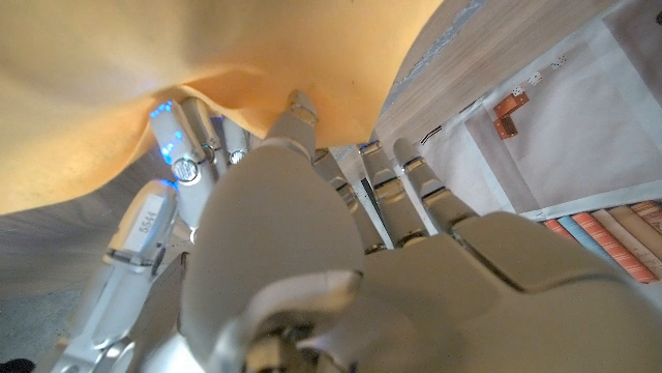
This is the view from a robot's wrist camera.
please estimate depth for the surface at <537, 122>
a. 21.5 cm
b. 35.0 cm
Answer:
b.
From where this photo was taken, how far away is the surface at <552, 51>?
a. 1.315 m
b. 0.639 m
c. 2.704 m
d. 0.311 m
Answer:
d.
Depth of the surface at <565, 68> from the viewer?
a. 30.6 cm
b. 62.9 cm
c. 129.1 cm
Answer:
a.
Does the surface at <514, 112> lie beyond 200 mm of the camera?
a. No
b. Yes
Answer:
b.
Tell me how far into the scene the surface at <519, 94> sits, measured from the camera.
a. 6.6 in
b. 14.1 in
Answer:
b.
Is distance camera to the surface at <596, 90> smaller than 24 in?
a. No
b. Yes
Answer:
b.
